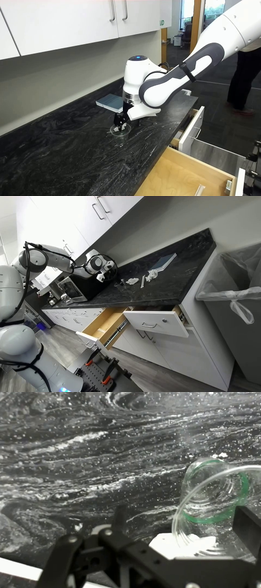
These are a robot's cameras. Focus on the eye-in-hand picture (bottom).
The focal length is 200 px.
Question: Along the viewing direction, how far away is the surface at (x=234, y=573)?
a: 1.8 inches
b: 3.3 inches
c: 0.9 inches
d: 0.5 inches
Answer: b

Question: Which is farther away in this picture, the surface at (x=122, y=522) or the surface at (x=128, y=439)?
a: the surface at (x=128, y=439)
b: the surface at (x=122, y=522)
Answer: a

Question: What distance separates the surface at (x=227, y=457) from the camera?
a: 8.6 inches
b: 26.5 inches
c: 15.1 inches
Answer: a

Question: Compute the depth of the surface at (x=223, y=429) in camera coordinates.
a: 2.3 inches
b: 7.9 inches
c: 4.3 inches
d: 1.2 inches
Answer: b

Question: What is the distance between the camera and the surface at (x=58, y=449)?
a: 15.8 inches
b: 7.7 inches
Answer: b

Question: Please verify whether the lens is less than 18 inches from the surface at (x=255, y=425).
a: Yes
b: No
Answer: a

